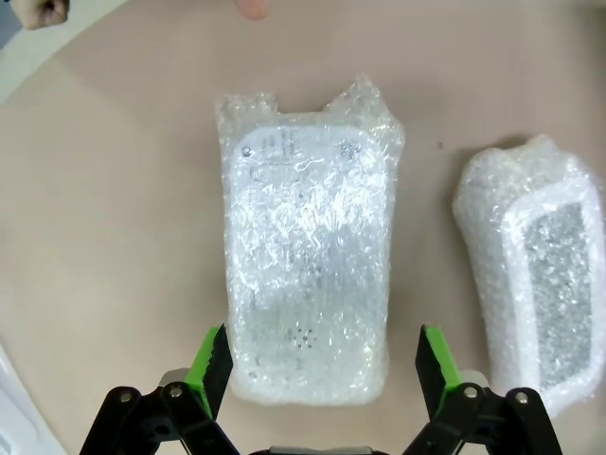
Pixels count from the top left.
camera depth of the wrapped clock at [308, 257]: 15 cm.
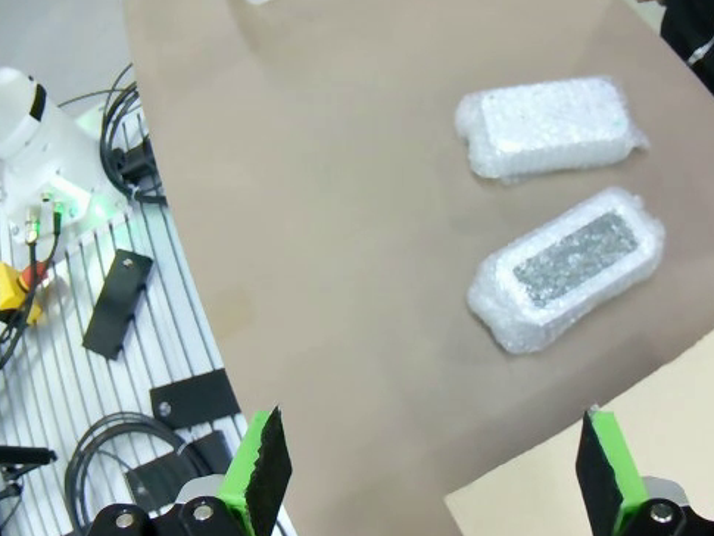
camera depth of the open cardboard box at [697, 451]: 30 cm.
